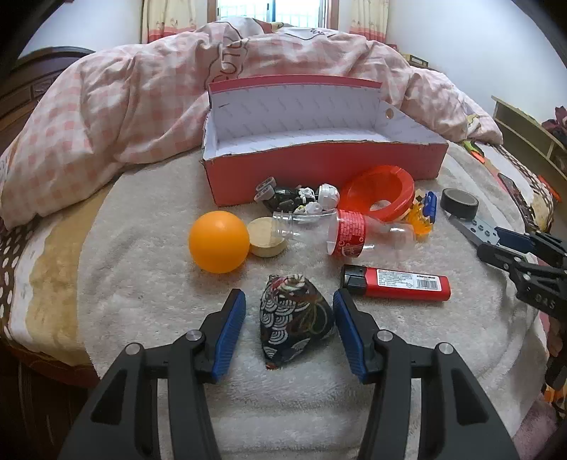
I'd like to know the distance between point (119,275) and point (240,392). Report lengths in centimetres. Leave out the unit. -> 12.7
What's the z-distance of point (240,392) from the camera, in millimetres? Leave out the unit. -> 89
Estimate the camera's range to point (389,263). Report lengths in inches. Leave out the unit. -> 5.8
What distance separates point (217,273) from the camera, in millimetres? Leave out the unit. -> 128
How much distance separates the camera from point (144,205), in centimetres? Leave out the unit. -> 18.9
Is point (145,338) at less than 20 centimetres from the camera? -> Yep.
